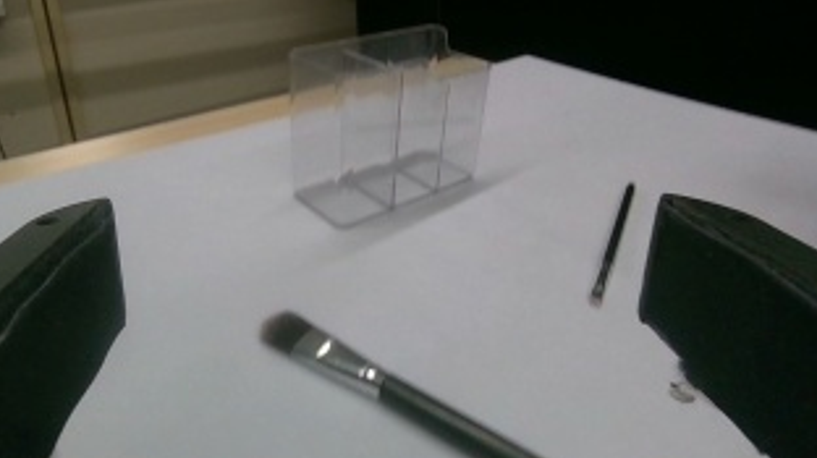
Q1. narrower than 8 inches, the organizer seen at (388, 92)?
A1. yes

